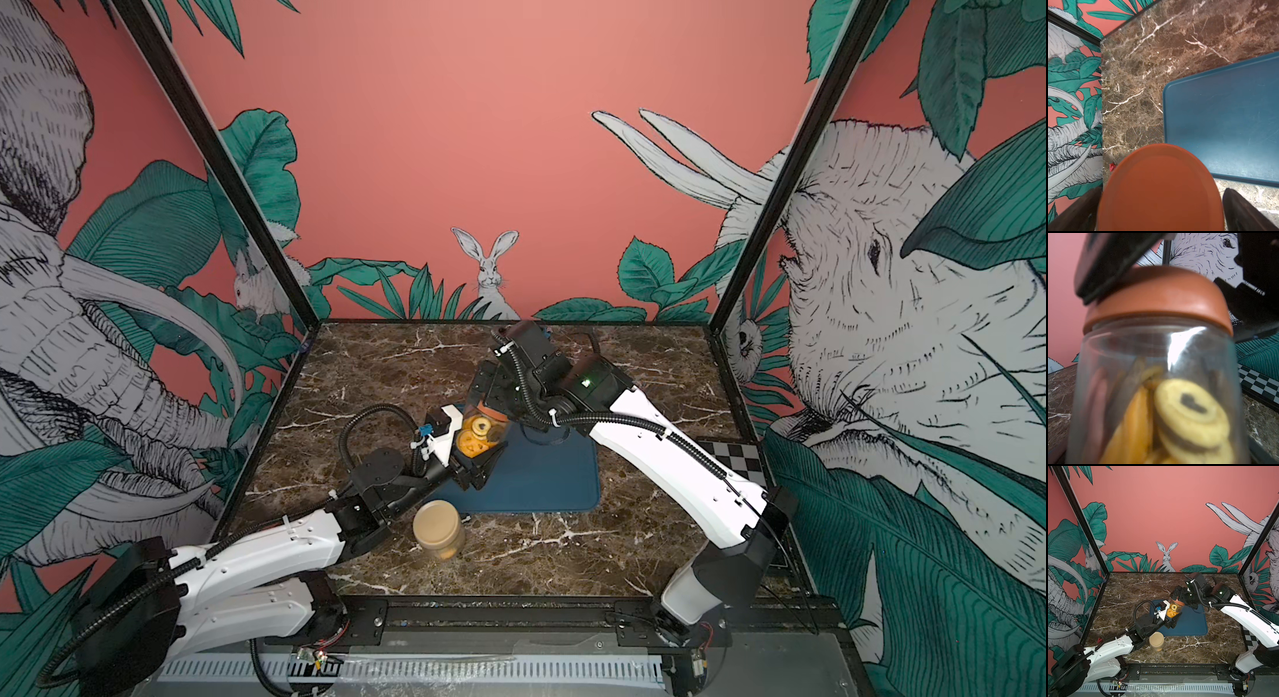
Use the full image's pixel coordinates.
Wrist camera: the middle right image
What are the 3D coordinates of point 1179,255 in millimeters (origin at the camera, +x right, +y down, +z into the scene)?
(85, -485, 710)

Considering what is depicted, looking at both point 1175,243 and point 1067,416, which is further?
point 1175,243

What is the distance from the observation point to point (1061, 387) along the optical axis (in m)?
0.418

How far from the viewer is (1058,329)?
0.474 metres

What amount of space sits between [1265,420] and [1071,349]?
72.7 cm

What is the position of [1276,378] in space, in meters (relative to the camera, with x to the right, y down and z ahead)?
(0.469, 0.117, 0.570)

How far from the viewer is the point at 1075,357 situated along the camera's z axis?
0.552 m

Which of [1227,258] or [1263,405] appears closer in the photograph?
[1263,405]

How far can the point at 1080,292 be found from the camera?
0.207 ft

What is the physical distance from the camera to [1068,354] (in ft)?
1.727

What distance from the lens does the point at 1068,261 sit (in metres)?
0.436

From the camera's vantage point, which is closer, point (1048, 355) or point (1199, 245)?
point (1048, 355)

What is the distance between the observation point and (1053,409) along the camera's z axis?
350 mm

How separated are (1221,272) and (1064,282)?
0.648 meters

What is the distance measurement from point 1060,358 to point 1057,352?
0.028 m

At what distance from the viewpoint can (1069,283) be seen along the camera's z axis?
45.7 cm

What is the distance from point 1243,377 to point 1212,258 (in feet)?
1.676
